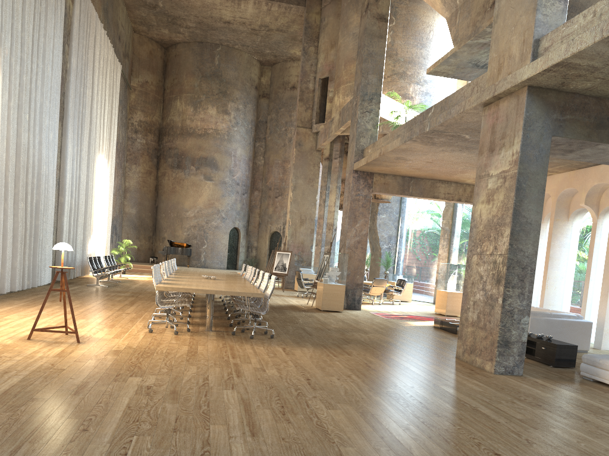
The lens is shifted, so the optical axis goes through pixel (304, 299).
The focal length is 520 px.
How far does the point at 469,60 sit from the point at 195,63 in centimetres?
1804

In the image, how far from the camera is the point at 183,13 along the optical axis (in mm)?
23040

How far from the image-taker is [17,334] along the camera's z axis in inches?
276

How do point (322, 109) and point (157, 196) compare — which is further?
point (157, 196)

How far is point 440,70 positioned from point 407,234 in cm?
2384

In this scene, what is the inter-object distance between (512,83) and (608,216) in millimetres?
32782

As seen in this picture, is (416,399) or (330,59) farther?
(330,59)

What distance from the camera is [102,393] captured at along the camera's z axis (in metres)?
4.66

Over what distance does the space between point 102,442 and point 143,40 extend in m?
27.1

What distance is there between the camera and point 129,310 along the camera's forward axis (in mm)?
10505

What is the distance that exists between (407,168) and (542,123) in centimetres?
662

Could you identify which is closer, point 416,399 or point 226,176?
point 416,399

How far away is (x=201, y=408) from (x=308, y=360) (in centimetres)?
265

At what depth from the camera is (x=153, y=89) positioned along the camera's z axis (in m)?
26.7

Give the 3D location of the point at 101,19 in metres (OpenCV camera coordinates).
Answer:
(-7.20, -9.92, 18.57)

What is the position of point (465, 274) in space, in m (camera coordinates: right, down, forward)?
(2.50, -0.37, 8.08)

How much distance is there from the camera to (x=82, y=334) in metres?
7.43

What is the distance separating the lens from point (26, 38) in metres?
10.9

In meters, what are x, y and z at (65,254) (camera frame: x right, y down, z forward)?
(-6.98, -1.29, 15.24)

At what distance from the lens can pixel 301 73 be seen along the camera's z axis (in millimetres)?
20729

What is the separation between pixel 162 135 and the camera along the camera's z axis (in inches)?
1083

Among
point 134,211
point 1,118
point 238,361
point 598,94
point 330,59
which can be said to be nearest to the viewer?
point 238,361

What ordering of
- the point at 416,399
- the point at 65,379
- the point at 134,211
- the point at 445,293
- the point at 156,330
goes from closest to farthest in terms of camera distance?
1. the point at 65,379
2. the point at 416,399
3. the point at 156,330
4. the point at 445,293
5. the point at 134,211
